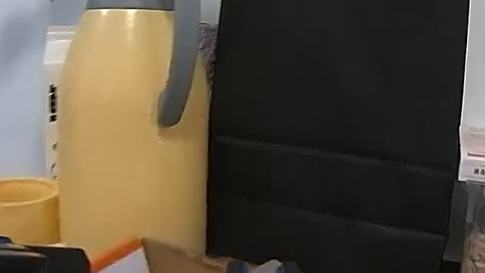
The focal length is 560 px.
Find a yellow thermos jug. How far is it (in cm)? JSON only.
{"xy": [132, 81], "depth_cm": 44.1}
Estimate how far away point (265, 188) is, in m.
0.57
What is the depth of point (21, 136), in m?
0.83
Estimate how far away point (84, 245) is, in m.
0.47
